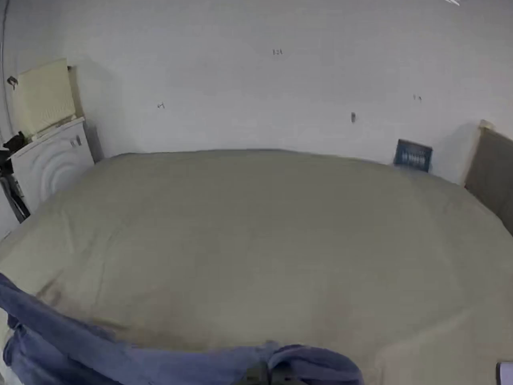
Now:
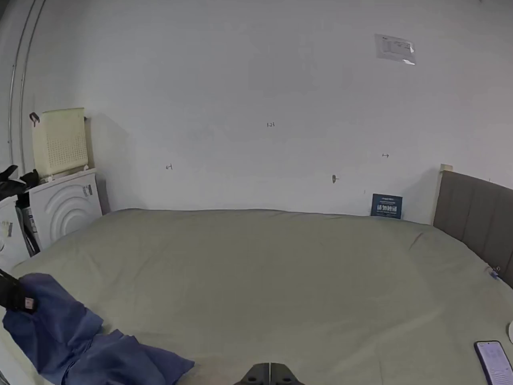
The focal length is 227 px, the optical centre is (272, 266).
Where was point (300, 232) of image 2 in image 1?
[307, 181]
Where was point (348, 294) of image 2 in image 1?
[356, 280]
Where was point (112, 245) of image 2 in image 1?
[94, 202]
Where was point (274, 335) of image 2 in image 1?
[249, 338]
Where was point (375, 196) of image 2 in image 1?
[401, 143]
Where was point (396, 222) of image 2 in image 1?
[424, 178]
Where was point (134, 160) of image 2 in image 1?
[124, 102]
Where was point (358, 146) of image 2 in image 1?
[385, 83]
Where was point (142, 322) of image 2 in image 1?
[105, 309]
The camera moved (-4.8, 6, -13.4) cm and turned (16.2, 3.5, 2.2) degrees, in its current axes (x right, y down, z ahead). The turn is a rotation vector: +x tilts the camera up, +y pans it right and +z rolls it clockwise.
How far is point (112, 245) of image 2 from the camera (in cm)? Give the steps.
In image 1: (94, 202)
Lens distortion: too large to triangulate
Depth by eye ≈ 77.4 cm
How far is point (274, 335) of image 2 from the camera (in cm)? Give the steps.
In image 1: (249, 338)
Lens distortion: small
Without the rotation = (249, 338) rotated by (-16.2, -3.5, -2.2) degrees = (235, 420)
Shift in y = 420 - 335 = 85 px
Pixels from centre = 420 - 266 = 154 px
Depth = (focal length × move down - pixels from centre × move ahead) / shift = (227 × 6 - 154 × (-13.4)) / 85 = (1362 - (-2063.6)) / 85 = 3425.6 / 85 = 40.3 cm
